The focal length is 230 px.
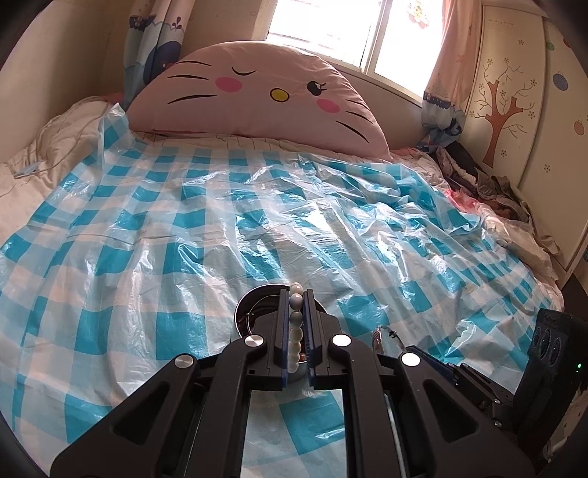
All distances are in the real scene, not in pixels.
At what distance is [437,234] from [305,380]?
498 mm

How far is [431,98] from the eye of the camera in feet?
3.15

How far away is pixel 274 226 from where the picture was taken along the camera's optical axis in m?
0.38

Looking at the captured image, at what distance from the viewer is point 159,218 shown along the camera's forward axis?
1.086ft

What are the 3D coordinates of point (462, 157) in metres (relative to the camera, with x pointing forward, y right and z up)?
(1.076, 1.090, 0.527)

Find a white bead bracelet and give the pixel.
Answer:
(296, 331)

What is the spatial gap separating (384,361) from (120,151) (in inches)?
29.23

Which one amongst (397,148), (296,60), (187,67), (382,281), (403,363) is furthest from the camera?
(397,148)

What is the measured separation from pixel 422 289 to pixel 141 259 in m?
0.42

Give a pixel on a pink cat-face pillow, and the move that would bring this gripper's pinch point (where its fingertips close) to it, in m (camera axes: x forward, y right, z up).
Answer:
[257, 92], offset (0.566, -0.125, 0.572)

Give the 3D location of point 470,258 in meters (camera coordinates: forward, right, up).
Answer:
(0.434, 0.443, -0.047)

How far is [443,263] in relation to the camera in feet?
1.25

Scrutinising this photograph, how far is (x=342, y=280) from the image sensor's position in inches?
12.10

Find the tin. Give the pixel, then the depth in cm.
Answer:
(254, 305), 22.1 cm

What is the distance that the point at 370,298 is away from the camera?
11.38 inches

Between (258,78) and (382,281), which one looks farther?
(258,78)

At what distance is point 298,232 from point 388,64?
138.8 centimetres

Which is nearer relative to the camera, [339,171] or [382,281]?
[382,281]

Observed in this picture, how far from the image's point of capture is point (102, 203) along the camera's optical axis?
1.064ft

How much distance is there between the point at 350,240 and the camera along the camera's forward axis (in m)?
0.38
